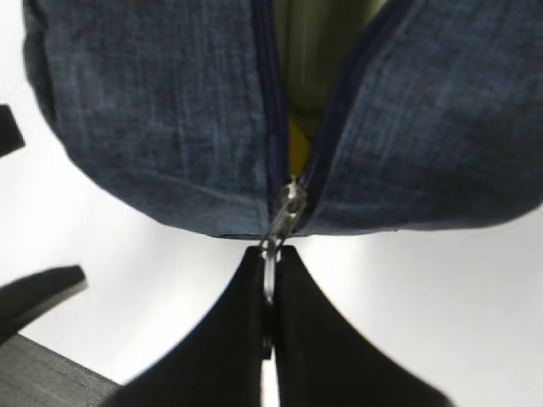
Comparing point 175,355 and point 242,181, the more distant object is point 242,181.
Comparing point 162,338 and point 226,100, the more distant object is point 162,338.
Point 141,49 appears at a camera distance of 92 mm.
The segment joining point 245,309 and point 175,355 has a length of 19 mm.
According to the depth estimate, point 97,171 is 103 mm from the camera.
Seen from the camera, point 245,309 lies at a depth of 84 mm.
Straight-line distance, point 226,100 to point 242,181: 21 mm.
